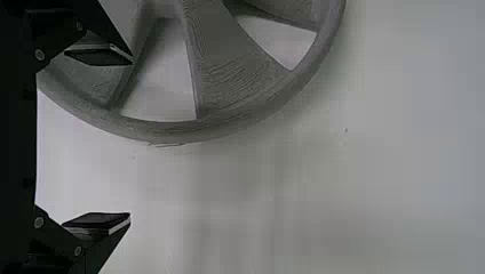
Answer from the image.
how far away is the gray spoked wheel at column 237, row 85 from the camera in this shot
Its depth is about 21.7 centimetres.
